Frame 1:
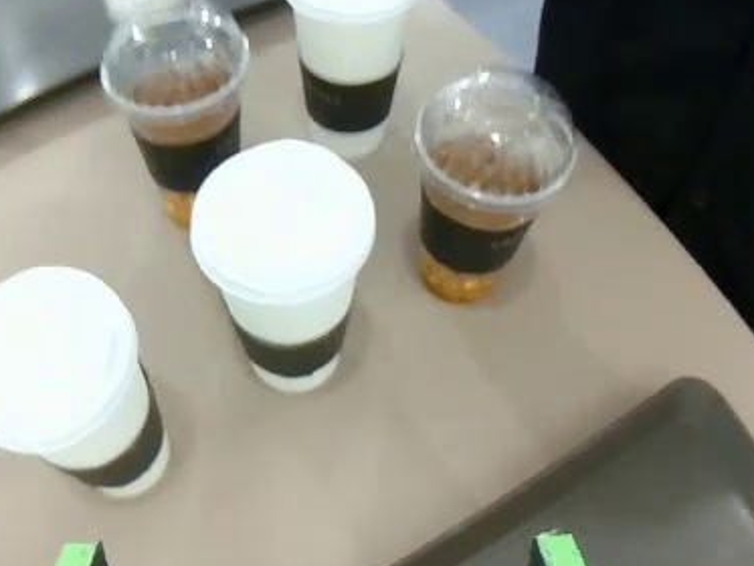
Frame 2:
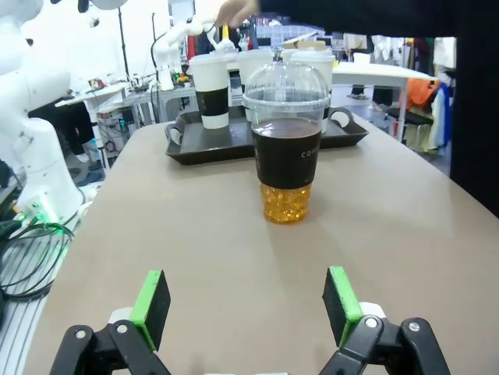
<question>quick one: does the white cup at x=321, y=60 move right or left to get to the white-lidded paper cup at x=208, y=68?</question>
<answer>left</answer>
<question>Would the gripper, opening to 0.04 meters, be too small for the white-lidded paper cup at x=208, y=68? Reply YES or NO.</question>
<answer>YES</answer>
